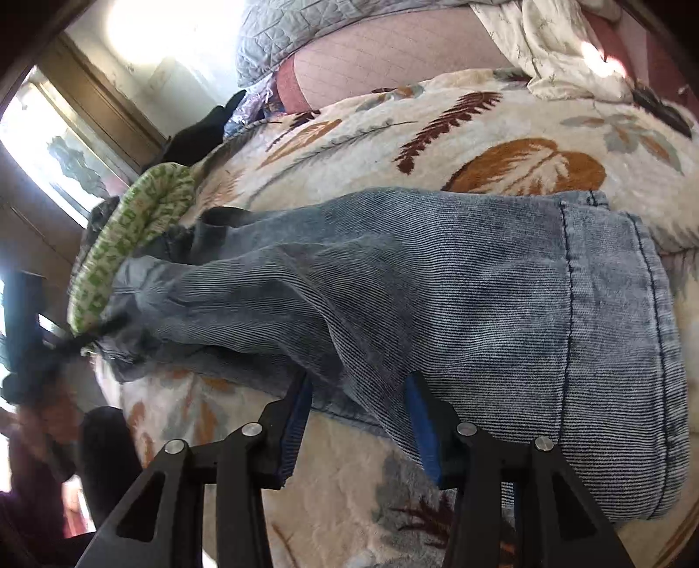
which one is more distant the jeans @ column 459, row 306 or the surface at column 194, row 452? the jeans @ column 459, row 306
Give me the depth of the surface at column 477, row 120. 22.4 cm
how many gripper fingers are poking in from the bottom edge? two
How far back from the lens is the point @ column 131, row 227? 41.3 cm
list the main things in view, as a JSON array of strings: ["grey denim garment", "leaf-print blanket", "grey quilted fabric", "pink quilted fabric", "cream cloth", "green and white patterned fabric", "black gripper fingers"]
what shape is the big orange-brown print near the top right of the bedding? a rounded leaf
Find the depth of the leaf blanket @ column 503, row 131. 20.0 cm
